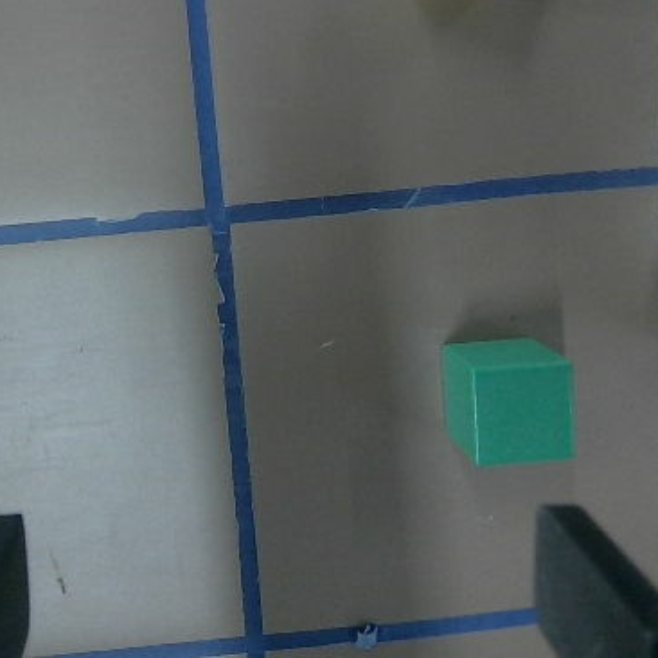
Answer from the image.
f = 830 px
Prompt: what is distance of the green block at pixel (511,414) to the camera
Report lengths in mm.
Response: Around 398 millimeters.

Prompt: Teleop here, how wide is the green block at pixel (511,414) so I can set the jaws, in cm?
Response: Around 6.4 centimeters.

